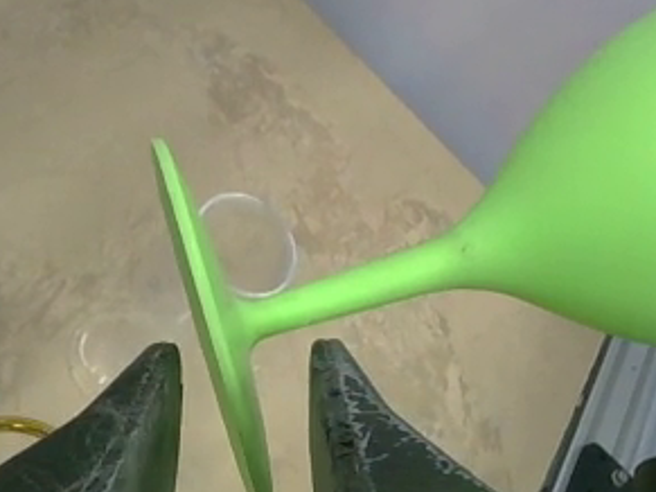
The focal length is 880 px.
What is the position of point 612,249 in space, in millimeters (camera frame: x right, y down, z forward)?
(52, 0, 163)

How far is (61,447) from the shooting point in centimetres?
9.7

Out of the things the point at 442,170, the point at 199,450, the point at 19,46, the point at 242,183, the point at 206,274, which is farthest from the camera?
the point at 442,170

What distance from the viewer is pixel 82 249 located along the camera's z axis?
59.3 cm

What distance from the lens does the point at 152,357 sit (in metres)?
0.134

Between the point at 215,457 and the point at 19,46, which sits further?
the point at 19,46

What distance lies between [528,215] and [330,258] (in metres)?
0.548

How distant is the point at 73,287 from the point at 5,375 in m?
0.076

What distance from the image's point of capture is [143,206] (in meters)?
0.635

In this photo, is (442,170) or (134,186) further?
(442,170)

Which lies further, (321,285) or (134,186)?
(134,186)

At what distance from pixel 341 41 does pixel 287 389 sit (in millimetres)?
368

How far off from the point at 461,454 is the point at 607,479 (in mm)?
147

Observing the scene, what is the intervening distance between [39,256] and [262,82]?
27.3 centimetres

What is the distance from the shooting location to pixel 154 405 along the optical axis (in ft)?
0.368

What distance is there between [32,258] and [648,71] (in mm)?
481

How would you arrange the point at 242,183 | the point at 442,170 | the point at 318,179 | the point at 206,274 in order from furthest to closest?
the point at 442,170
the point at 318,179
the point at 242,183
the point at 206,274

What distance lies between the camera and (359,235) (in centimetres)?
74.2

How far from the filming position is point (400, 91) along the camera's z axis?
88.0cm

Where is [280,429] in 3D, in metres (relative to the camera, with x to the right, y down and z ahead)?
(-0.034, 0.128, 0.618)

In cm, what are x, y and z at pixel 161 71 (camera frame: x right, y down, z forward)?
(-13.6, -14.2, 70.2)

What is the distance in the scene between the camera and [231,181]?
0.690 m

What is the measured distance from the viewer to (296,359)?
2.135 ft
